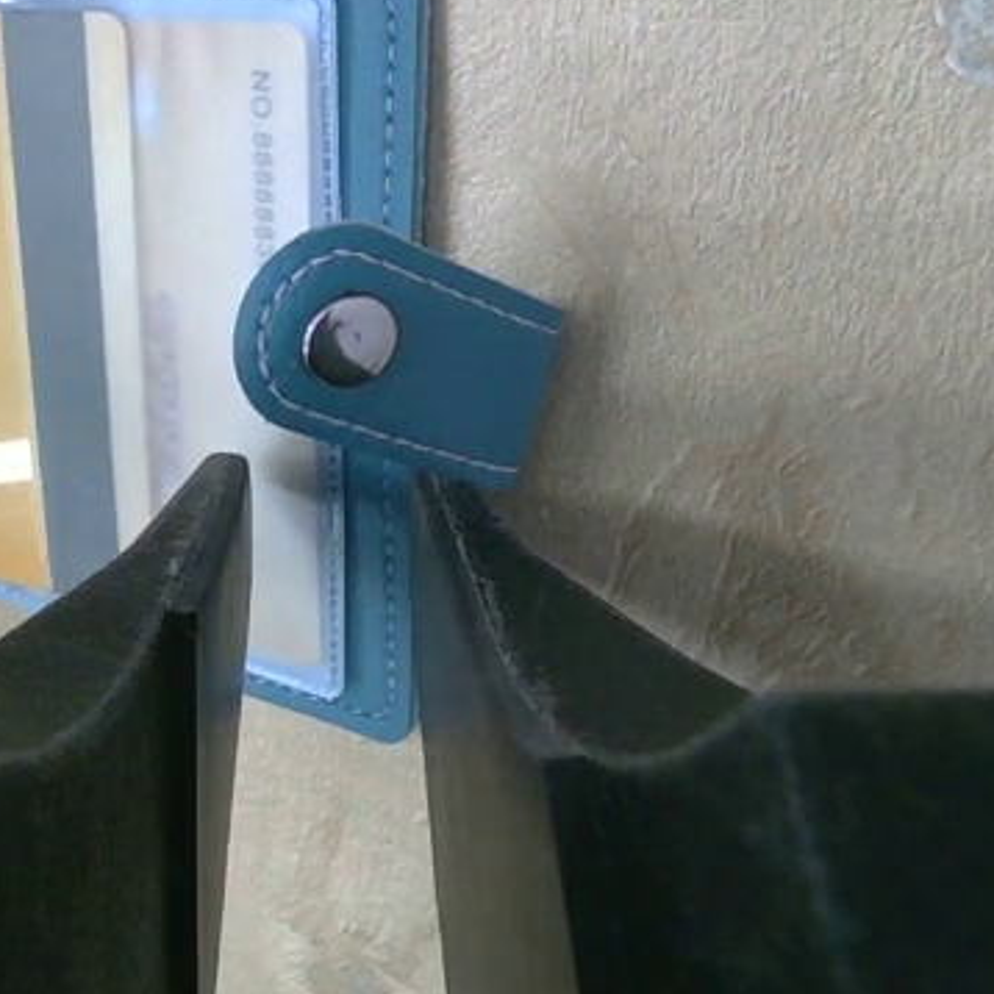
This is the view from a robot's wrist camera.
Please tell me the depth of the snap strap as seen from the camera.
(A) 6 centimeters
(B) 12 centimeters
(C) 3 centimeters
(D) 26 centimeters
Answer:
B
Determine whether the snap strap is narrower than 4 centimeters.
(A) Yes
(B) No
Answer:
A
